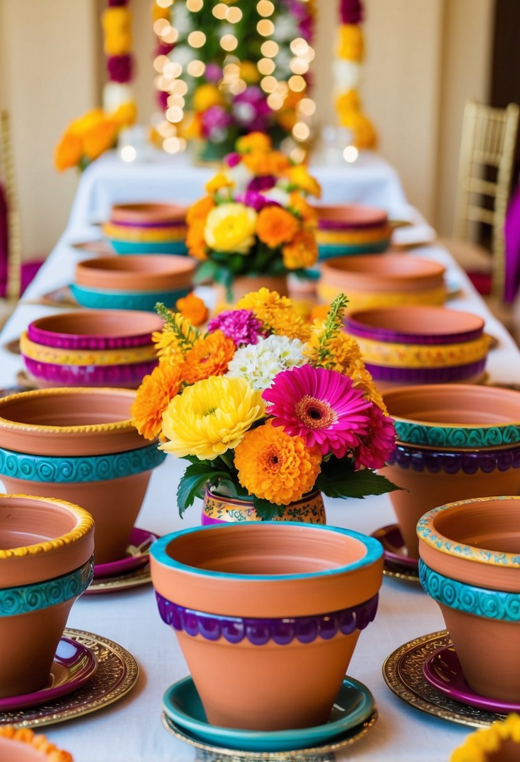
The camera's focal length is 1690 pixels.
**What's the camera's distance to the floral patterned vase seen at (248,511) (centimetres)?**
approximately 154.0cm

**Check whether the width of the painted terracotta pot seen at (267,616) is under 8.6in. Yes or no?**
yes

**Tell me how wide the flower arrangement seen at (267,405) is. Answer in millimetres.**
approximately 225mm

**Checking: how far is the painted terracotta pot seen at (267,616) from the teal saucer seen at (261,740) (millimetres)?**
approximately 96mm

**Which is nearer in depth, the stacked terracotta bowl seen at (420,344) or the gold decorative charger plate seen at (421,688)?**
the gold decorative charger plate

